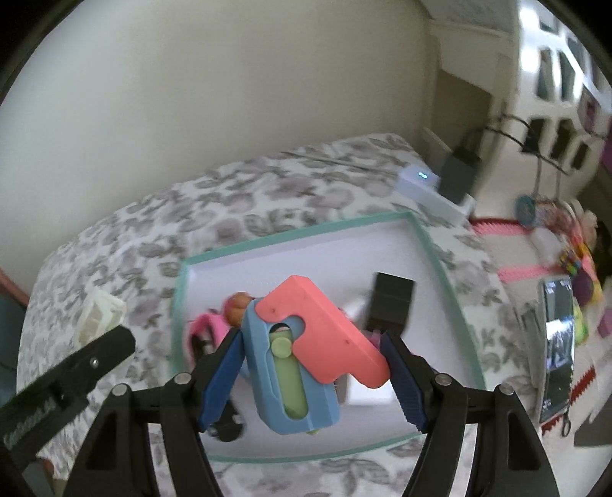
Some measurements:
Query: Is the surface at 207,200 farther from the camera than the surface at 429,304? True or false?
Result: True
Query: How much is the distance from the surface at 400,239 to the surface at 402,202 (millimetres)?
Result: 75
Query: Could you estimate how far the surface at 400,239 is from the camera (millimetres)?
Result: 273
